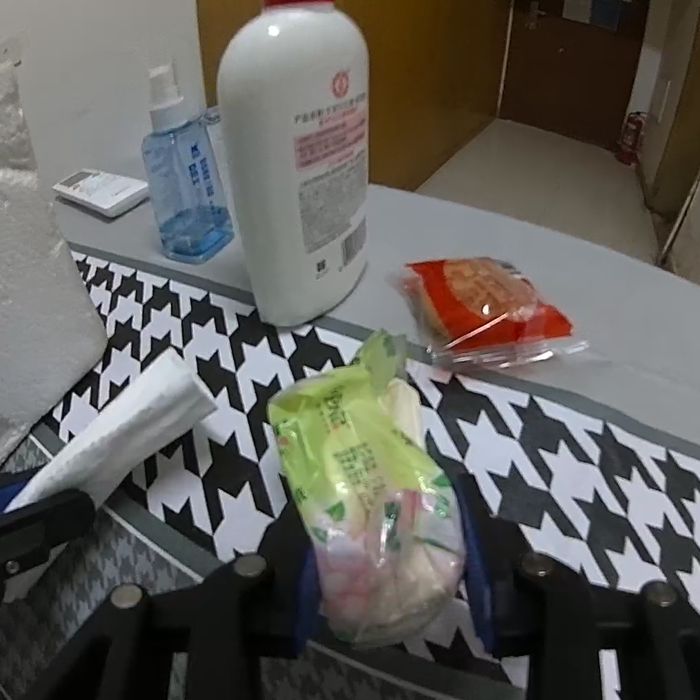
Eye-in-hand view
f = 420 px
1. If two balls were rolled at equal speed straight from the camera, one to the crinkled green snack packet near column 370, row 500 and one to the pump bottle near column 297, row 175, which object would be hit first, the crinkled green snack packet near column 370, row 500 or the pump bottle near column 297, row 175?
the crinkled green snack packet
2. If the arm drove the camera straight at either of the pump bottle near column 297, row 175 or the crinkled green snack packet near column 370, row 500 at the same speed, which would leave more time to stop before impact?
the pump bottle
